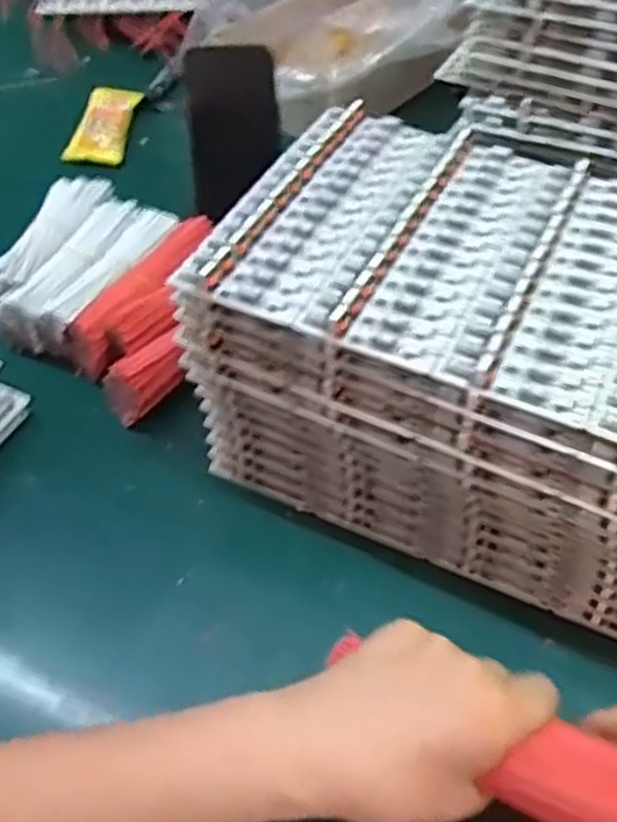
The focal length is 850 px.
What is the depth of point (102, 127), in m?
0.795
